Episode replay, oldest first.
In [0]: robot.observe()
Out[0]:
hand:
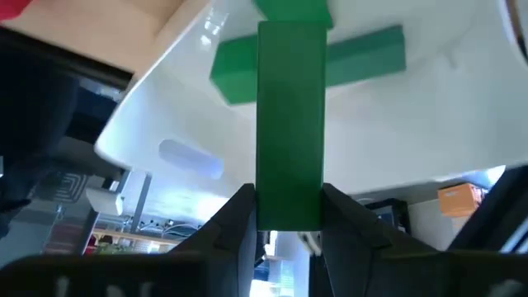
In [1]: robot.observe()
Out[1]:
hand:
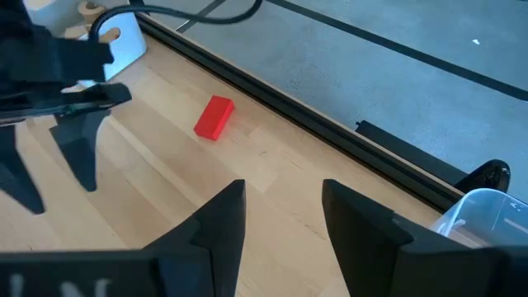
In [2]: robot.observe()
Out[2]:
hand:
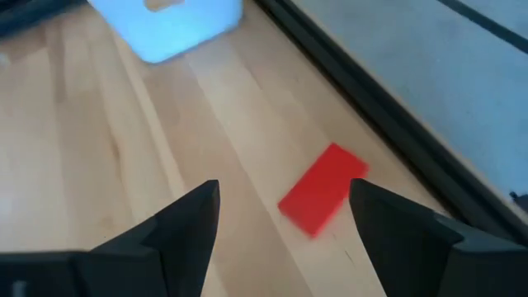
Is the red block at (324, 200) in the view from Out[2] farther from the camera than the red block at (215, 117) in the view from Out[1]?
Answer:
no
